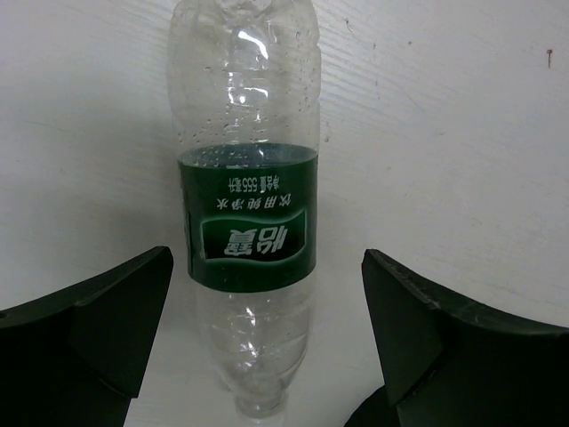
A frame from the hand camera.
hey which is further back, pixel [132, 324] or pixel [80, 278]
Options: pixel [80, 278] | pixel [132, 324]
pixel [80, 278]
How far apart, point to point, are pixel [299, 336] and pixel [146, 253]?
Options: 9 cm | 16 cm
9 cm
From the camera, how far is pixel [155, 60]?
Options: 10 cm | 17 cm | 6 cm | 4 cm
17 cm
State how much farther from the camera pixel [299, 336] is than pixel [146, 253].
Options: 9 cm | 4 cm
4 cm
